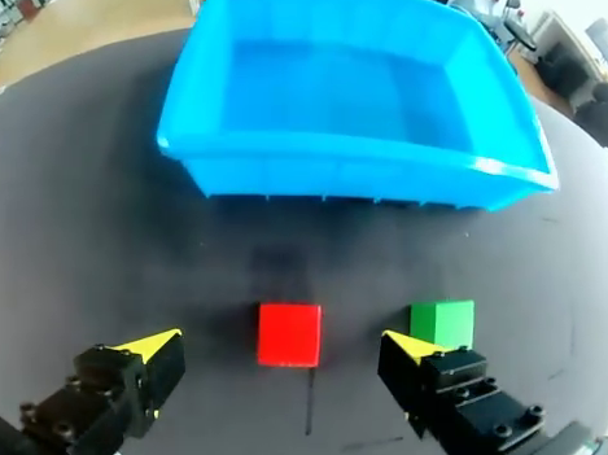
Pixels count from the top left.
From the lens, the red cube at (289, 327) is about 0.13 meters away.
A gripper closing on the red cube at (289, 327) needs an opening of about 0.03 meters.
